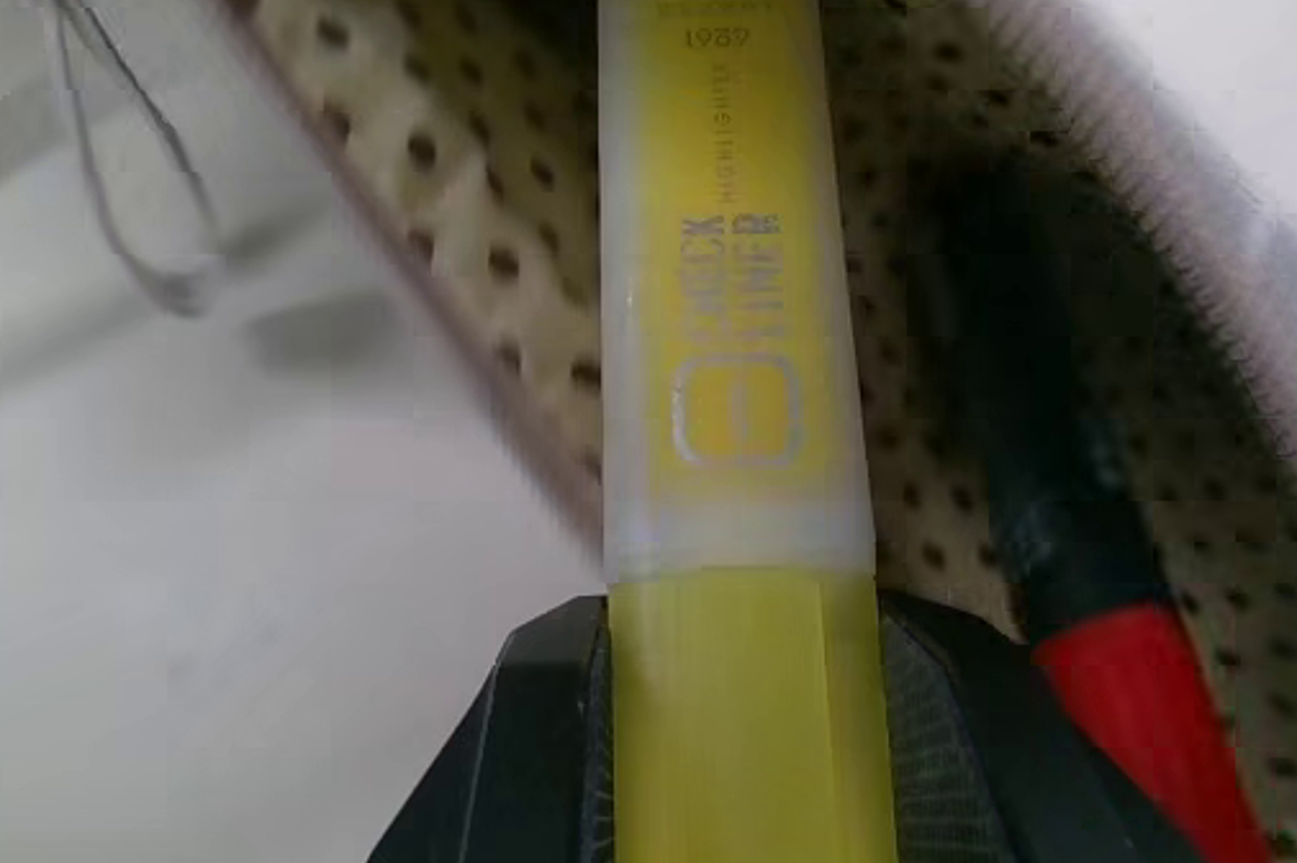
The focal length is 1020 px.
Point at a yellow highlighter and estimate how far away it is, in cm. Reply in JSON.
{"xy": [753, 805], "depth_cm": 8.4}
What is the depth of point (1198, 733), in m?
0.093
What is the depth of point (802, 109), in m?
0.100
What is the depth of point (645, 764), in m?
0.087
